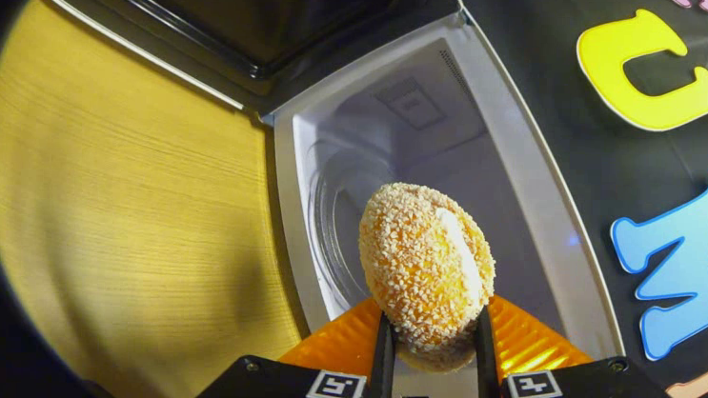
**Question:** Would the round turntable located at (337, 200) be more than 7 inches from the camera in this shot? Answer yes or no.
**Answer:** yes

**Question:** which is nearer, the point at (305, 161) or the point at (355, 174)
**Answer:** point at (305, 161)

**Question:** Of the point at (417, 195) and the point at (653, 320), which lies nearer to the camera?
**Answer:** point at (417, 195)

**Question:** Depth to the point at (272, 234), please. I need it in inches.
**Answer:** 11.6

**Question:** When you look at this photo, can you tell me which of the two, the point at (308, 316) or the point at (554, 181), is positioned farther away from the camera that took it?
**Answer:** point at (308, 316)

